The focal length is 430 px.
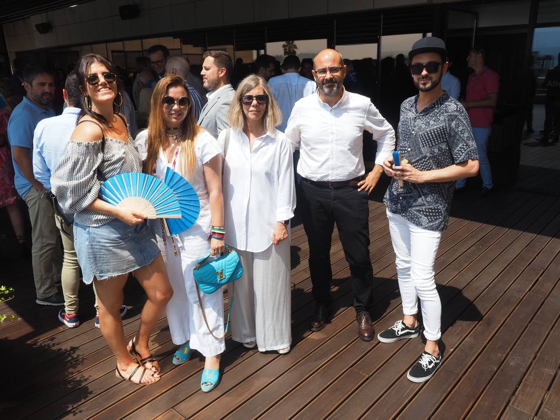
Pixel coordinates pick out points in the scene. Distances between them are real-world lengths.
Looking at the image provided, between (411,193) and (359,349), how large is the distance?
3.41 feet

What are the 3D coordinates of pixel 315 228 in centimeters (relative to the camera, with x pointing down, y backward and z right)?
(12, -280, 23)

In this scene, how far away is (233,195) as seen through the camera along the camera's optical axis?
2.37 m

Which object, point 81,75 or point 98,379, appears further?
point 98,379

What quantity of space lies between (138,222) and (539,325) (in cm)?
265

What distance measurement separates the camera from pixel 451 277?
356cm

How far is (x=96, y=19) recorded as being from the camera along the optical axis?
34.2 ft

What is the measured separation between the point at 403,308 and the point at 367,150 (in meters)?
5.13

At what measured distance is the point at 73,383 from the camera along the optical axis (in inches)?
96.6

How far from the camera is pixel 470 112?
5557 millimetres

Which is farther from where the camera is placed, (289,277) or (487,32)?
(487,32)

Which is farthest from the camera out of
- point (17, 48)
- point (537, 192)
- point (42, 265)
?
point (17, 48)

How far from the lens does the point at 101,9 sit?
10.2 metres

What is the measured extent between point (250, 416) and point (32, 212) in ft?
7.24

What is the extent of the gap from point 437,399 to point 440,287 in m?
1.27

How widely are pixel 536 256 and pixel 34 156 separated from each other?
4104 mm

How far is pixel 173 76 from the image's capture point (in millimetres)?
2179

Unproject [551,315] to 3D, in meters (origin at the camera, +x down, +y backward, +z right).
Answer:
(0.73, -3.00, 1.88)

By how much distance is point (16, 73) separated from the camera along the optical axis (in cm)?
575

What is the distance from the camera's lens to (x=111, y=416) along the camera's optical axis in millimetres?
2196

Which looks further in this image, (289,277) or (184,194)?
(289,277)

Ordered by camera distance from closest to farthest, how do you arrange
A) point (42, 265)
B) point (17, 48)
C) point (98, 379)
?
point (98, 379) → point (42, 265) → point (17, 48)

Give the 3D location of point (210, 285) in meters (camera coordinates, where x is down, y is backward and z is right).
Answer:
(0.40, -2.29, -0.37)
